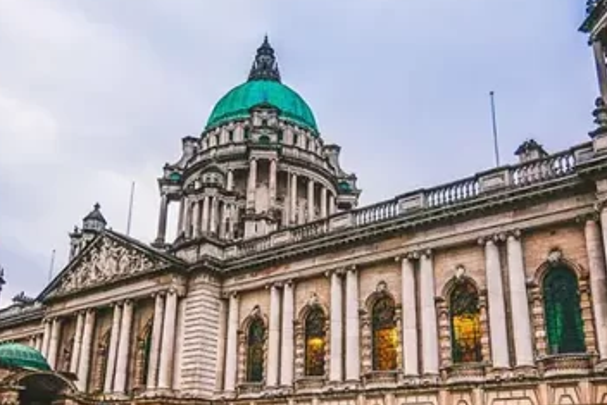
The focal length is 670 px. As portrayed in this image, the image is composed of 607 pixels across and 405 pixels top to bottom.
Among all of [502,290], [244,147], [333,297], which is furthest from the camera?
[244,147]

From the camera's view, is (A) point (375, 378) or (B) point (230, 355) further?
(B) point (230, 355)

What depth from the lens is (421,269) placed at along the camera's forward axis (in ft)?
104

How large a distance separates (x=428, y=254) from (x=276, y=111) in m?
33.1

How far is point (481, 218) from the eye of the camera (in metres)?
30.1

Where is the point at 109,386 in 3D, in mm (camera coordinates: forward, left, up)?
(40356, 11791, -11244)

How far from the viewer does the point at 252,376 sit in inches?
1470

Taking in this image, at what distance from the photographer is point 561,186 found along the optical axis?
27.8 metres

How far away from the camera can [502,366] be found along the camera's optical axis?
2754cm

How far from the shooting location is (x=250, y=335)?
38277 millimetres

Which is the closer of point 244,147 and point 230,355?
point 230,355

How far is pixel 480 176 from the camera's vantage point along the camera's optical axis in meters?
30.9

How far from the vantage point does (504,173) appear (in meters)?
30.1

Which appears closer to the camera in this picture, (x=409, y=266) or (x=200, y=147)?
(x=409, y=266)

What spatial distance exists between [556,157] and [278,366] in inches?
698

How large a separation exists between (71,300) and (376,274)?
23.6 meters

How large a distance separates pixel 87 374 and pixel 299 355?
16.1m

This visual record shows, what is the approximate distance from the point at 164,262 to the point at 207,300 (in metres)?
3.48

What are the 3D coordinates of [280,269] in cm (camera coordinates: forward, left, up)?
(3722, 131, -380)

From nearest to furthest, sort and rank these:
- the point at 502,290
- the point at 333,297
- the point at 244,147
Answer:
the point at 502,290 → the point at 333,297 → the point at 244,147

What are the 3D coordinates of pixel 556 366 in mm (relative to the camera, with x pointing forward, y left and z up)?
(26163, -9957, -6483)

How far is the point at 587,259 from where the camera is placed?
26950mm

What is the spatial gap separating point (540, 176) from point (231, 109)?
4092cm
